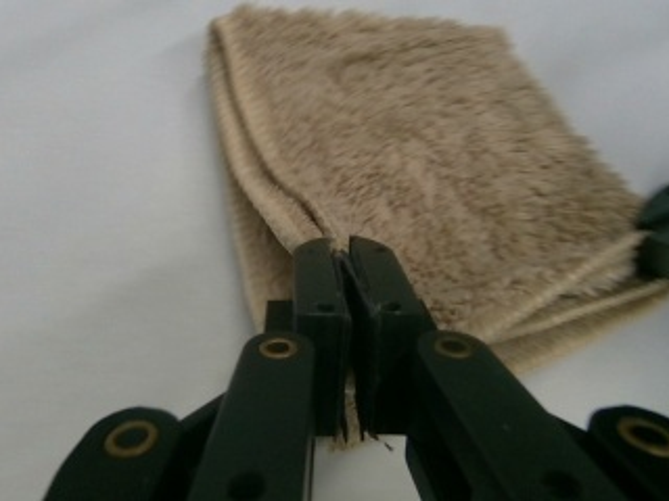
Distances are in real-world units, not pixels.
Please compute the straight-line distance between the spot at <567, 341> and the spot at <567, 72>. Roughly 5.3 inches in a straight line.
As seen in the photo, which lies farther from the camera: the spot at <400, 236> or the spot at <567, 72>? It would be the spot at <567, 72>.
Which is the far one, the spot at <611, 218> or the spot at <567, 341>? The spot at <611, 218>, I'd say.
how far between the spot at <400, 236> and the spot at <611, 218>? I get 3.3 inches.
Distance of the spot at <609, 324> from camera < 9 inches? yes
